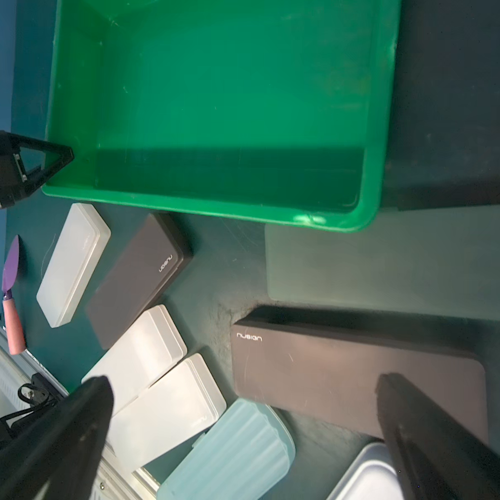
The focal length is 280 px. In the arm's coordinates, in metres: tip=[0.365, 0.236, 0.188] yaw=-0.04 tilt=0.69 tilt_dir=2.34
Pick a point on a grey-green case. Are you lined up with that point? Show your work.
Grey-green case: at (480, 263)
Going straight down, the gripper lands at: (334, 306)
Gap right in the picture ≈ 0.091 m
Gap up in the picture ≈ 0.037 m
Picture right, in the arm's axes = (cos(yaw), sin(yaw)) = (cos(-0.04), sin(-0.04)) = (0.999, -0.040)
Picture up, in the arm's axes = (-sin(yaw), cos(yaw)) = (0.040, 0.999)
Move = gap right × picture right + gap up × picture up = 0.091 × (0.999, -0.040) + 0.037 × (0.040, 0.999) = (0.092, 0.033) m
Target = tip + move = (0.365, 0.236) + (0.092, 0.033) = (0.457, 0.269) m
Length of the move = √(0.092² + 0.033²) = 0.098 m
Lined up (within 0.02 m)? 0.098 ≥ 0.02, so no
